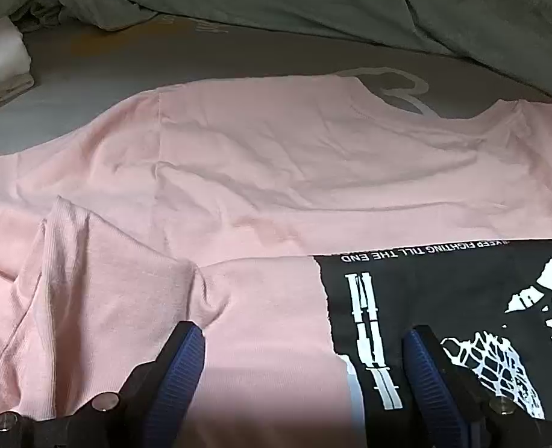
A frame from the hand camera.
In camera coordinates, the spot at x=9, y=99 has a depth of 23.1 centimeters.
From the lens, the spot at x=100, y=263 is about 11.7 centimeters away.
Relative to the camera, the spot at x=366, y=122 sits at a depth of 22.9 centimeters.
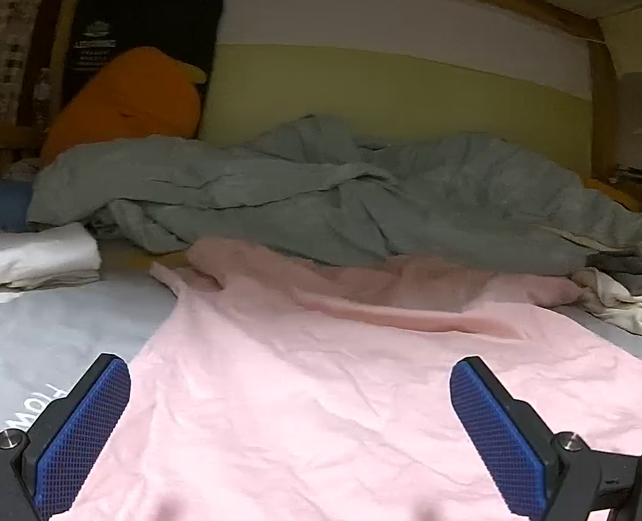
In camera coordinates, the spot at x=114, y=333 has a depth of 29.0 centimeters.
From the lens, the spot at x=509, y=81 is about 112.3 centimeters away.
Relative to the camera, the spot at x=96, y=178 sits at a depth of 60.1 centimeters.
